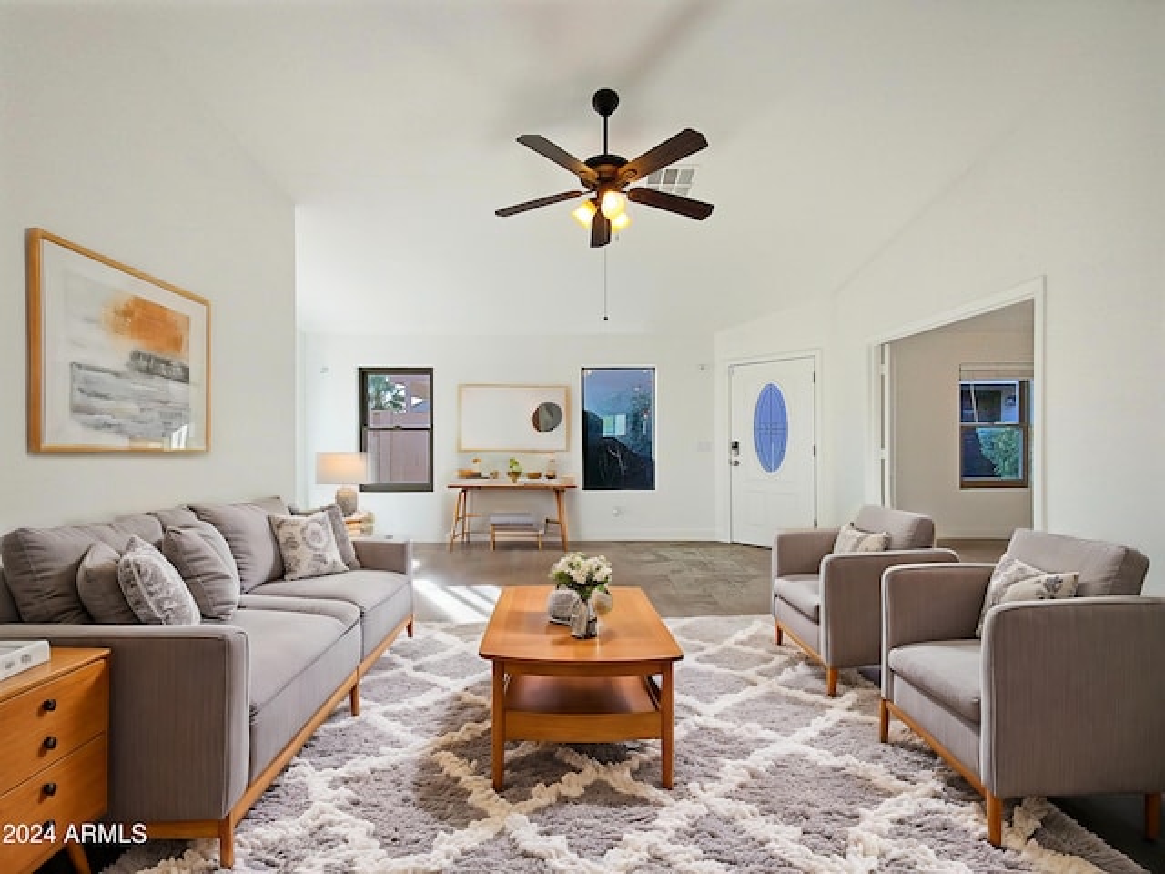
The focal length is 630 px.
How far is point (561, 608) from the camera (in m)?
2.61
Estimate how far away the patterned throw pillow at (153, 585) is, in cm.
203.1
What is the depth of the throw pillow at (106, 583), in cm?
200.6
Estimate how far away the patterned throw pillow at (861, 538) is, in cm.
333.3
